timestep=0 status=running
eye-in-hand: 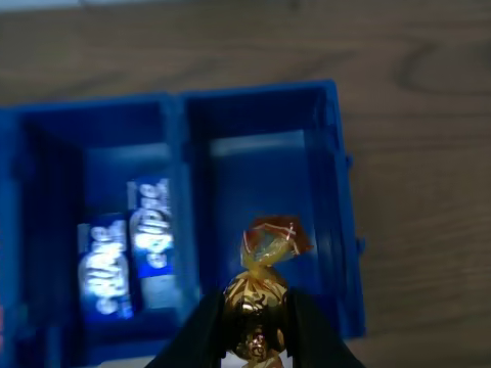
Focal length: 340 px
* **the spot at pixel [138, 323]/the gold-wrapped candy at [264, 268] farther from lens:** the spot at pixel [138, 323]
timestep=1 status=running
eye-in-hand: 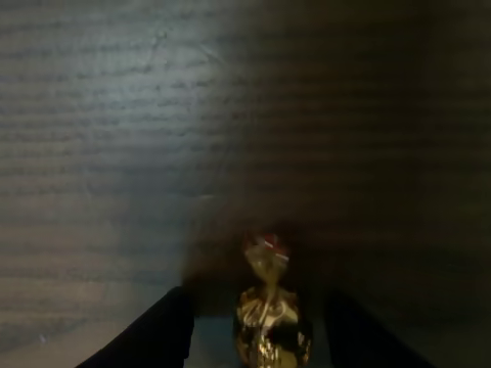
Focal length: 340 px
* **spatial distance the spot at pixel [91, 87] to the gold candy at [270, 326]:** 7.3 centimetres
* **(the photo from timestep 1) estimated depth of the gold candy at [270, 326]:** 8.0 centimetres
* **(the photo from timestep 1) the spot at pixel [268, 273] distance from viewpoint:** 8.4 centimetres
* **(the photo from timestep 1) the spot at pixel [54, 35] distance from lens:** 8.2 centimetres
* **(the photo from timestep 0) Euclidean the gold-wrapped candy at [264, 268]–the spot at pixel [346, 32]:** 27.8 centimetres
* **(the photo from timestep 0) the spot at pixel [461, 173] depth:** 28.0 centimetres
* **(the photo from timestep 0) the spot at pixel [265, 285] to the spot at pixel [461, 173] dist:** 26.7 centimetres
